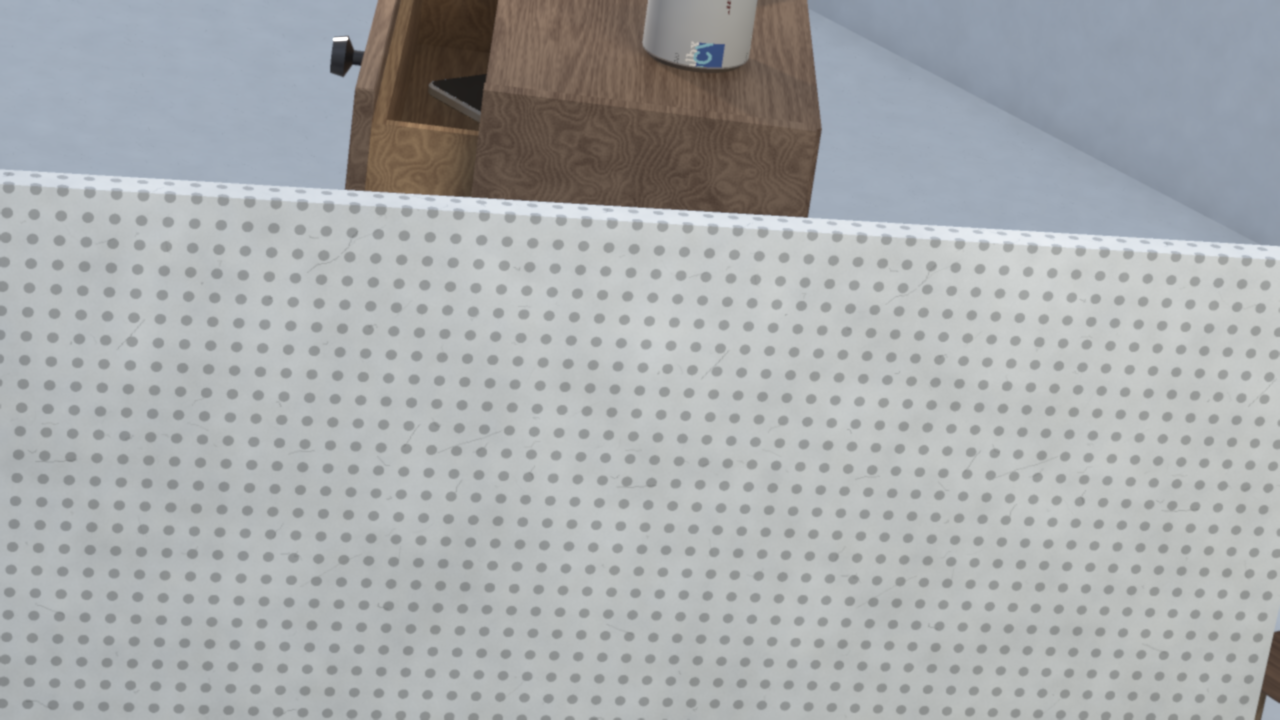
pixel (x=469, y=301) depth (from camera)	1.81m
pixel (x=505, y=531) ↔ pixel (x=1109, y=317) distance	0.34m
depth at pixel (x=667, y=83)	2.13m
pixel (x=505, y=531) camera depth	1.87m
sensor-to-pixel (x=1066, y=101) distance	6.09m
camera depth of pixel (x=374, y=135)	2.11m
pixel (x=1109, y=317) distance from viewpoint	1.88m
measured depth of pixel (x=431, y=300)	1.81m
